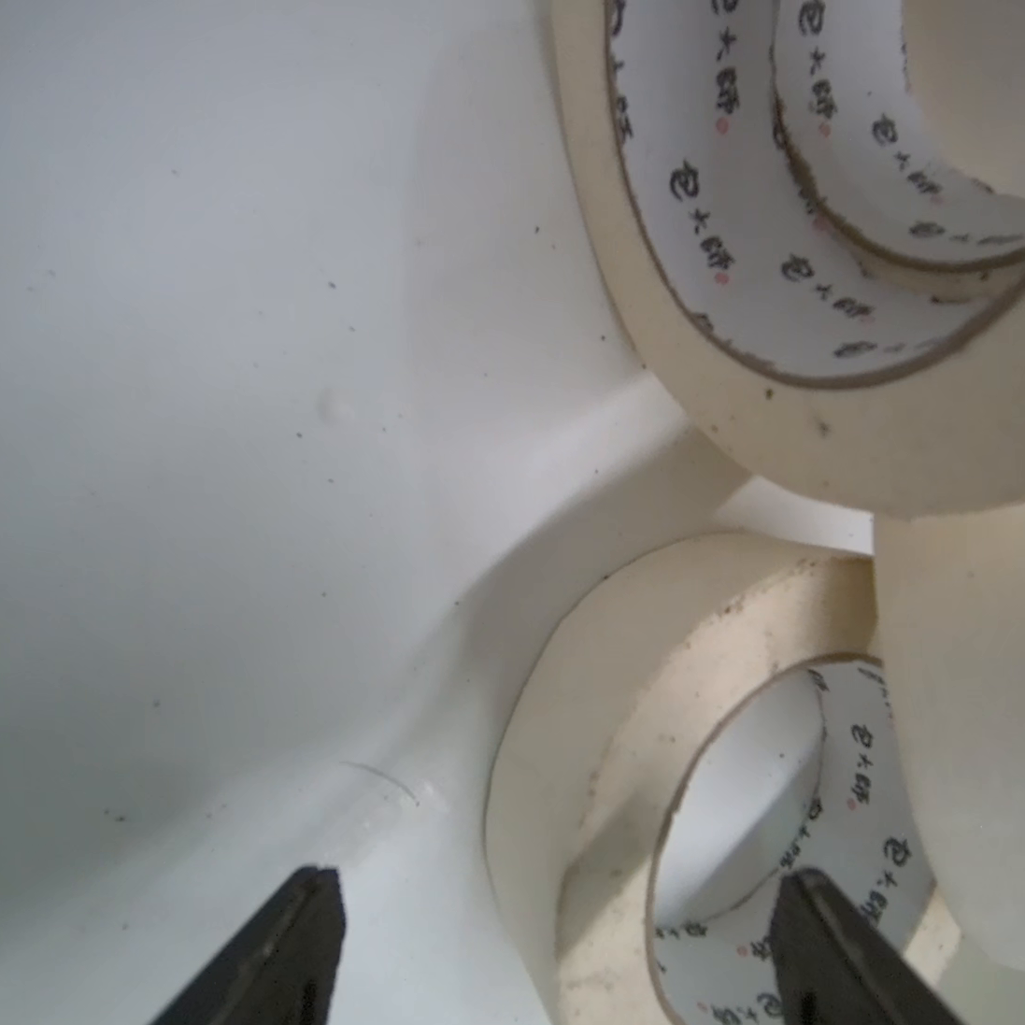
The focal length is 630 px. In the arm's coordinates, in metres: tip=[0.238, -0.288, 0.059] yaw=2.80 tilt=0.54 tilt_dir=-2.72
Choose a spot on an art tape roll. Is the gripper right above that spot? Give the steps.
Art tape roll: pixel (727, 613)
Where the gripper would land: (555, 877)
Offset right in the picture ≈ 0.032 m
Offset up in the picture ≈ 0.038 m
Picture right, in the arm's axes = (cos(yaw), sin(yaw)) = (cos(2.80), sin(2.80)) = (-0.942, 0.335)
Picture up, in the arm's axes = (-sin(yaw), cos(yaw)) = (-0.335, -0.942)
Move = offset right * picture right + offset up * picture up = 0.032 * (-0.942, 0.335) + 0.038 * (-0.335, -0.942) = (-0.043, -0.025) m
Goal = tip + move = (0.238, -0.288) + (-0.043, -0.025) = (0.195, -0.313) m
Distance to move = sqrt((-0.043)^2 + (-0.025)^2) = 0.050 m
Lined up (within 0.02 m)? 0.050 >= 0.02, so no
